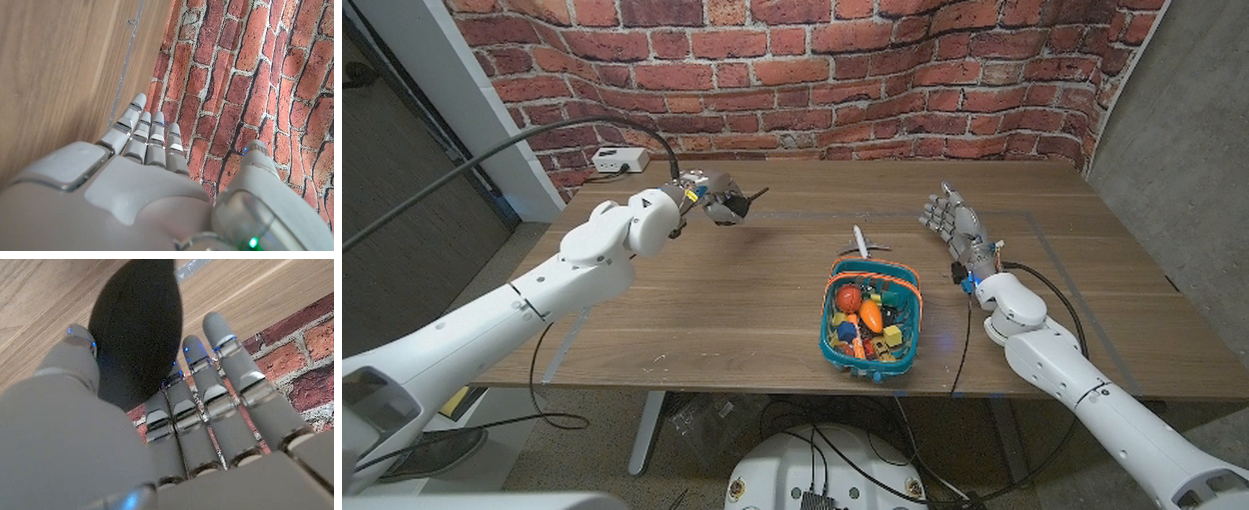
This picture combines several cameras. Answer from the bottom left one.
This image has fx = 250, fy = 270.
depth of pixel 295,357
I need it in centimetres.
44.4 centimetres
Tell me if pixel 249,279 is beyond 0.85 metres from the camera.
No
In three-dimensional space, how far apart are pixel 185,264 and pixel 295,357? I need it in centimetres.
27.0 centimetres
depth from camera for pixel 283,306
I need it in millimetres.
450 millimetres
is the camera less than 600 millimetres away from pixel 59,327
Yes
